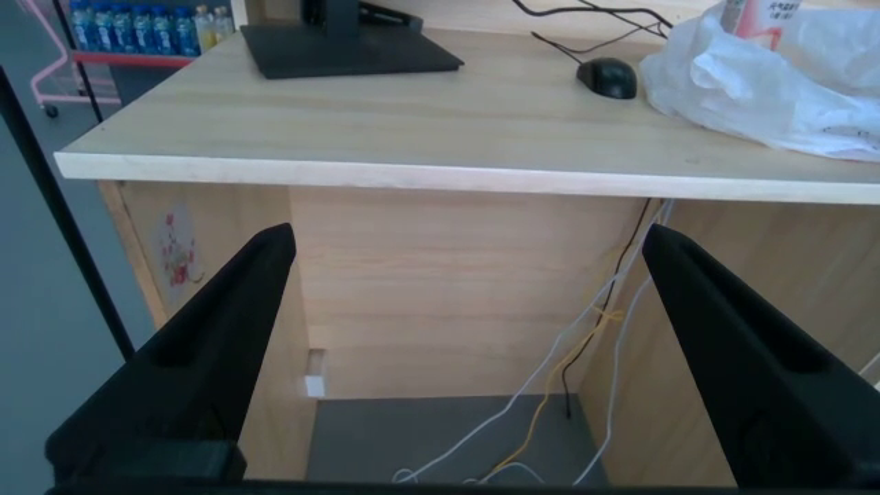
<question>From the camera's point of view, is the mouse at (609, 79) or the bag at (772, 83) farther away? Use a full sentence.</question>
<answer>Between the bag at (772, 83) and the mouse at (609, 79), the object deeper in the scene is the mouse.</answer>
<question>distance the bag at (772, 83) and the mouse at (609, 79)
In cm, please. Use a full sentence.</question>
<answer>The real-world distance between the bag at (772, 83) and the mouse at (609, 79) is approximately 16.5 centimetres.</answer>
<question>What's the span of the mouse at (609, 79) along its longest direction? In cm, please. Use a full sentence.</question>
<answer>At its longest, the mouse at (609, 79) measures roughly 6.6 centimetres.</answer>
